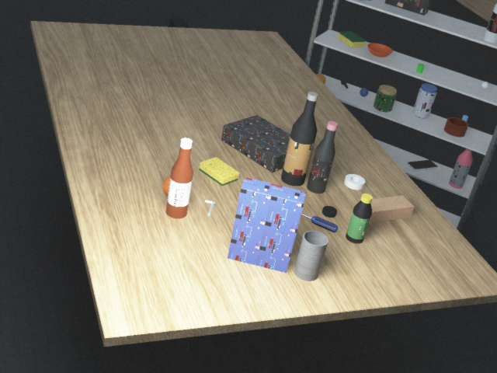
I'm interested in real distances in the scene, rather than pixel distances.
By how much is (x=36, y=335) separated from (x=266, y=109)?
113.5 cm

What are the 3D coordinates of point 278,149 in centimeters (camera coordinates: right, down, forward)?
(9.6, -11.8, 233.2)

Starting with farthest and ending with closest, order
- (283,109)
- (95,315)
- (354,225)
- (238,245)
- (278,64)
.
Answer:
1. (278,64)
2. (283,109)
3. (95,315)
4. (354,225)
5. (238,245)

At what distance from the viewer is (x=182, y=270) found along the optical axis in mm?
1828

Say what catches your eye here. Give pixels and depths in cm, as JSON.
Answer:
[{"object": "box", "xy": [258, 141], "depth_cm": 235.3}, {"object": "bottle", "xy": [323, 161], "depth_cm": 219.5}]

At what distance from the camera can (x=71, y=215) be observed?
9.810ft

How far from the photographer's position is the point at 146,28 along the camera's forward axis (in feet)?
10.47

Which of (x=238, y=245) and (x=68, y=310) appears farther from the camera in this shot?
(x=68, y=310)

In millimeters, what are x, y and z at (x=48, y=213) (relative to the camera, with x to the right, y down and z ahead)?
(-819, 110, 2977)

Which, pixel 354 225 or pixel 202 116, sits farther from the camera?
pixel 202 116

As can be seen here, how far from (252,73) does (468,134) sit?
1022 mm

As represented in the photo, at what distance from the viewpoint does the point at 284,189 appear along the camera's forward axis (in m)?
1.82

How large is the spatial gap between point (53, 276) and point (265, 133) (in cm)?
95.3

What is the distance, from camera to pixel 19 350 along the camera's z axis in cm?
233.2

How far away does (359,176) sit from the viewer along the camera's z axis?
92.58 inches

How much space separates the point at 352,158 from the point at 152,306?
3.447ft

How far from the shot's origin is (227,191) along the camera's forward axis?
2177mm

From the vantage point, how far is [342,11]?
19.640ft
